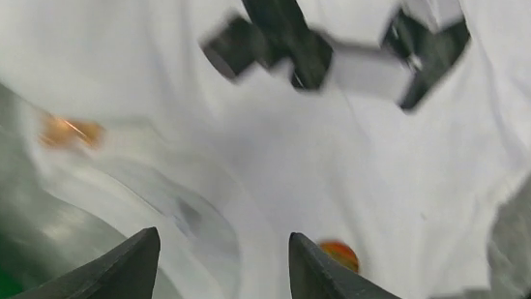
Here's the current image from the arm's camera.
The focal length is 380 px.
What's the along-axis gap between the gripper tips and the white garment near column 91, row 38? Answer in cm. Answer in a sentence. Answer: In the gripper's forward direction, the gap from the tips to the white garment near column 91, row 38 measures 14.9 centimeters.
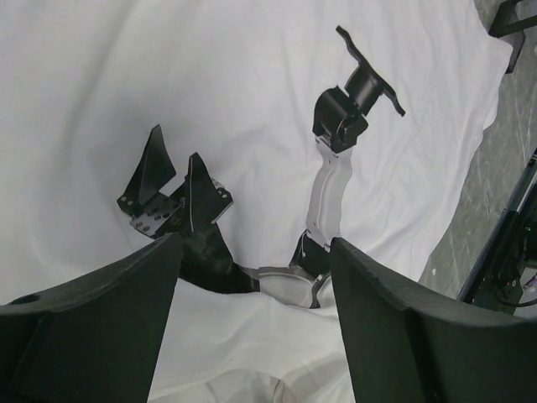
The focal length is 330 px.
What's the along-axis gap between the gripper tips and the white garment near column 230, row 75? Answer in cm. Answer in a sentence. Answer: In the gripper's forward direction, the gap from the tips to the white garment near column 230, row 75 measures 14.3 centimeters.
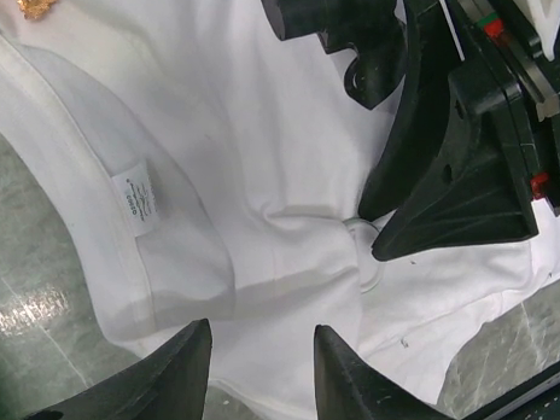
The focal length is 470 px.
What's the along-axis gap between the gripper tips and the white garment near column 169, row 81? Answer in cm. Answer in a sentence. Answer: In the gripper's forward direction, the gap from the tips to the white garment near column 169, row 81 measures 12.3 centimeters.
